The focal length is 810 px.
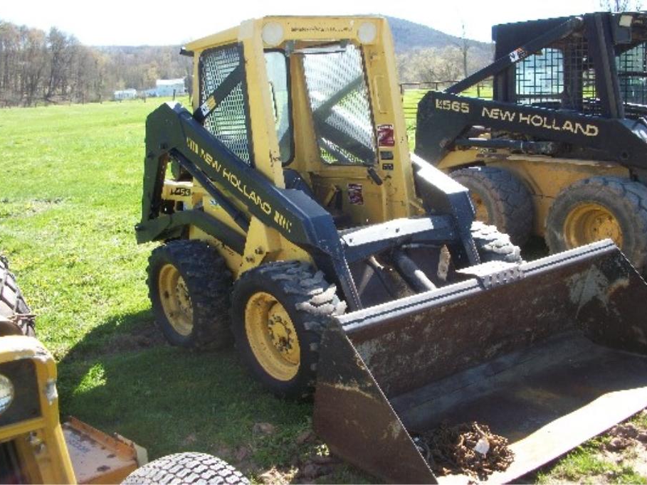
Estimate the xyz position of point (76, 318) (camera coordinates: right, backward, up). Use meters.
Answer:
(-2.06, -6.74, -0.64)

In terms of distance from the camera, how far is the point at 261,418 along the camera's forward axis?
183 inches

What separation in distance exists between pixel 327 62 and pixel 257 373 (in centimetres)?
237

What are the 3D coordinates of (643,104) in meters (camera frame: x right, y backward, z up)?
(3.09, -7.76, 1.34)

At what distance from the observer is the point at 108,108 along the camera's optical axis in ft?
187

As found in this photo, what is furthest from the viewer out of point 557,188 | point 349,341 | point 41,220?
point 41,220

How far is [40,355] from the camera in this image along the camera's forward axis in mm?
2254

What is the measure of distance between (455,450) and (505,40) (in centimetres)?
534

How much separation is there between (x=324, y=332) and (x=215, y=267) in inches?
76.1

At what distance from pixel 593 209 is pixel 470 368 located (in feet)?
9.14

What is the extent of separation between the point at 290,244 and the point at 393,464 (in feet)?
5.60

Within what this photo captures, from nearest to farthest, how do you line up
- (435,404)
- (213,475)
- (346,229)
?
1. (213,475)
2. (435,404)
3. (346,229)

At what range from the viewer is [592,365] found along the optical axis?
492 cm

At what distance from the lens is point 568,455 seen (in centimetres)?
401

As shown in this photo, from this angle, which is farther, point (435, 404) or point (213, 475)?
point (435, 404)

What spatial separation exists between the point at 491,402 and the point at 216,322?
6.64 ft

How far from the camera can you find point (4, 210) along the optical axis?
12473mm

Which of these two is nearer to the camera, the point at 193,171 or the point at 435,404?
the point at 435,404

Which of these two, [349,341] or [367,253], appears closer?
[349,341]

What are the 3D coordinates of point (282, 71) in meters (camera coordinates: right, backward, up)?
(-0.30, -5.94, 1.26)

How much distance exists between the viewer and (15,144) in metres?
26.4

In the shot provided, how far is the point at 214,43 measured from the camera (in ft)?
18.2

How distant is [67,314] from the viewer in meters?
6.86
